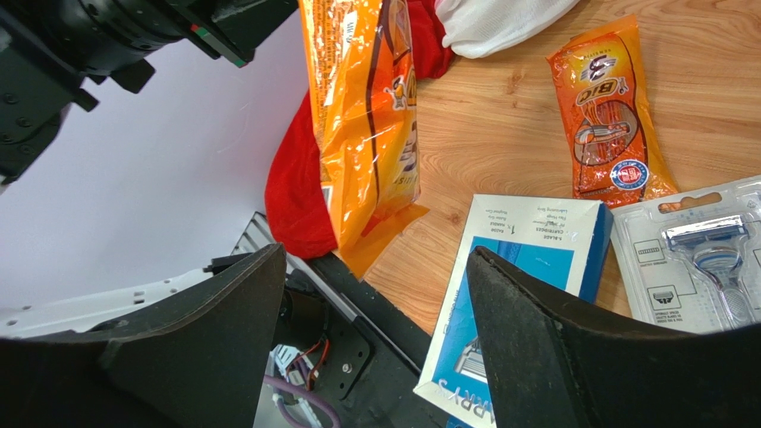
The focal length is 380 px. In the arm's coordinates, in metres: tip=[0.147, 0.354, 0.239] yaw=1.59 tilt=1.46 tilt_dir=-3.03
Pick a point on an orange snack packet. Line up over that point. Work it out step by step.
Orange snack packet: at (622, 176)
Where the gripper would land: (373, 256)
Error right in the picture: about 0.076 m
Error up in the picture: about 0.119 m
Picture right, in the arm's axes = (cos(yaw), sin(yaw)) = (cos(1.59), sin(1.59)) = (-0.019, 1.000)
Picture up, in the arm's axes = (-sin(yaw), cos(yaw)) = (-1.000, -0.019)
Move = error right * picture right + error up * picture up = 0.076 * (-0.019, 1.000) + 0.119 * (-1.000, -0.019) = (-0.120, 0.074) m
Goal = tip + move = (0.147, 0.354) + (-0.120, 0.074) = (0.027, 0.428) m
Distance to move = sqrt((-0.120)^2 + 0.074^2) = 0.141 m
Lined up to begin with (within 0.02 m)? 0.141 >= 0.02, so no
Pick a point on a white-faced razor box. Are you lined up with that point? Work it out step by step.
White-faced razor box: at (545, 232)
Where the gripper would land: (373, 256)
Error right in the picture: about 0.014 m
Error up in the picture: about 0.082 m
Picture right, in the arm's axes = (cos(yaw), sin(yaw)) = (cos(1.59), sin(1.59)) = (-0.019, 1.000)
Picture up, in the arm's axes = (-sin(yaw), cos(yaw)) = (-1.000, -0.019)
Move = error right * picture right + error up * picture up = 0.014 * (-0.019, 1.000) + 0.082 * (-1.000, -0.019) = (-0.082, 0.012) m
Goal = tip + move = (0.147, 0.354) + (-0.082, 0.012) = (0.065, 0.366) m
Distance to move = sqrt((-0.082)^2 + 0.012^2) = 0.083 m
Lined up (within 0.02 m)? 0.083 >= 0.02, so no
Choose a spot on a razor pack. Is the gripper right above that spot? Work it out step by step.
Razor pack: at (685, 238)
Where the gripper would land: (373, 256)
Error right in the picture: about 0.096 m
Error up in the picture: about 0.058 m
Picture right, in the arm's axes = (cos(yaw), sin(yaw)) = (cos(1.59), sin(1.59)) = (-0.019, 1.000)
Picture up, in the arm's axes = (-sin(yaw), cos(yaw)) = (-1.000, -0.019)
Move = error right * picture right + error up * picture up = 0.096 * (-0.019, 1.000) + 0.058 * (-1.000, -0.019) = (-0.060, 0.095) m
Goal = tip + move = (0.147, 0.354) + (-0.060, 0.095) = (0.087, 0.449) m
Distance to move = sqrt((-0.060)^2 + 0.095^2) = 0.112 m
Lined up (within 0.02 m)? 0.112 >= 0.02, so no
